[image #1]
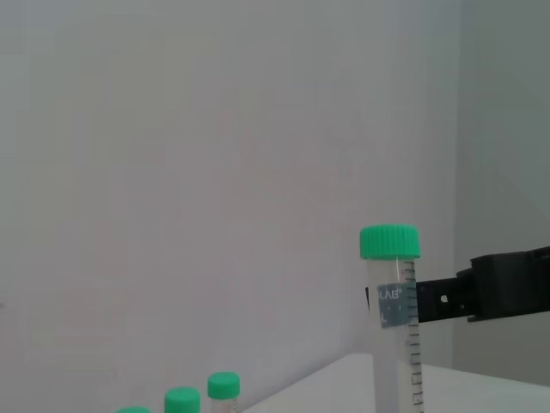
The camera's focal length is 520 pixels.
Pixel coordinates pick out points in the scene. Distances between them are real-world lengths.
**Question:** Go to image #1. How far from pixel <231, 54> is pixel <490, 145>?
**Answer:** 626mm

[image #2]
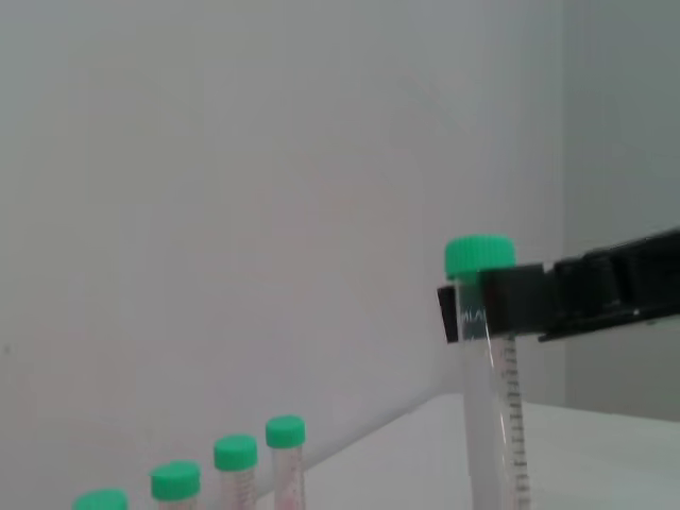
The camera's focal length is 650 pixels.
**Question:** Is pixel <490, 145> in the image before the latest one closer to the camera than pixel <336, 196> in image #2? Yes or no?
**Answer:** no

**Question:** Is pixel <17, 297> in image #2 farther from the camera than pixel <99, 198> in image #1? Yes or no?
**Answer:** no

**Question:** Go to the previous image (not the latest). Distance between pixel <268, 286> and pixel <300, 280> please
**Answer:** 63mm

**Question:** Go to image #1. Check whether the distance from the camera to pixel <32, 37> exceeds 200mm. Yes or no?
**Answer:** yes

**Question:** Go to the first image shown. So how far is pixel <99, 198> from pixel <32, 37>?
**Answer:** 128mm

